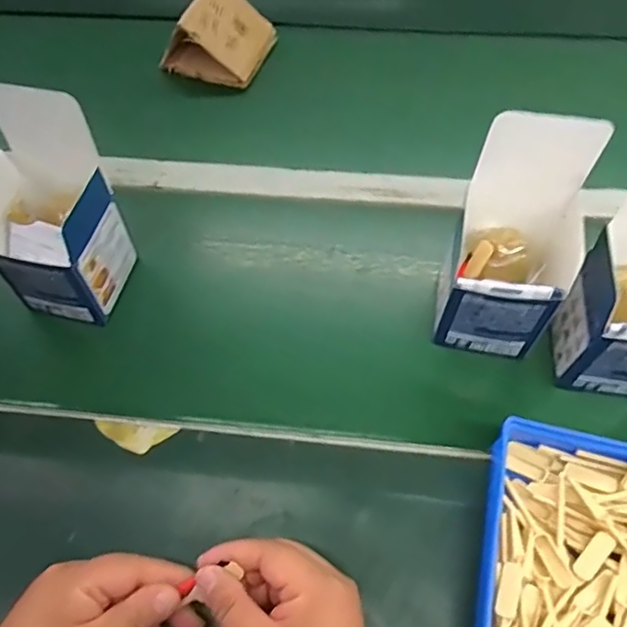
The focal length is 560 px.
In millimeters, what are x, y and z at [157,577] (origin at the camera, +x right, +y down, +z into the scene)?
(-99, 167, 348)

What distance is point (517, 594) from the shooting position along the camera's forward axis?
0.365 metres

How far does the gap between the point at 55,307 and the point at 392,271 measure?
312 mm

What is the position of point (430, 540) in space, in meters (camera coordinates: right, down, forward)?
(0.087, 0.168, 0.416)

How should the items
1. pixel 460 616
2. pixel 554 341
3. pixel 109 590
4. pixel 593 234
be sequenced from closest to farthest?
pixel 109 590
pixel 460 616
pixel 593 234
pixel 554 341

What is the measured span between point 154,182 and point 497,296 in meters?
0.379

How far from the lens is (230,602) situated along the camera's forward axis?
1.076 ft

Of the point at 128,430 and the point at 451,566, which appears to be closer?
the point at 451,566

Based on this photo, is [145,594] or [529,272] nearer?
[145,594]

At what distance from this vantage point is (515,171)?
0.422 m

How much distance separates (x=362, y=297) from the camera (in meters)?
0.545

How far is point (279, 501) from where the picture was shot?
434 millimetres

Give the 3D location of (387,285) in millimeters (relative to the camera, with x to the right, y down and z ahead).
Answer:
(70, -27, 536)

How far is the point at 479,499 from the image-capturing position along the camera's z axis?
1.412 ft

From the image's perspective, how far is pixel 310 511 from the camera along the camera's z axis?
0.425m

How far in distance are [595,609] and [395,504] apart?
142 millimetres

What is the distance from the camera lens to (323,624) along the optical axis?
1.014 ft

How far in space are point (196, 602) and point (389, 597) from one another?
13.6 centimetres

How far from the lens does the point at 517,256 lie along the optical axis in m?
0.444

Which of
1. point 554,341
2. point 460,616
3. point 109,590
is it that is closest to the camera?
point 109,590

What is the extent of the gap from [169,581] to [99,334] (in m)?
0.303

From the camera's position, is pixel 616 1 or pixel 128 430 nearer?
pixel 128 430

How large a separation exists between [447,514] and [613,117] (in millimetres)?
704
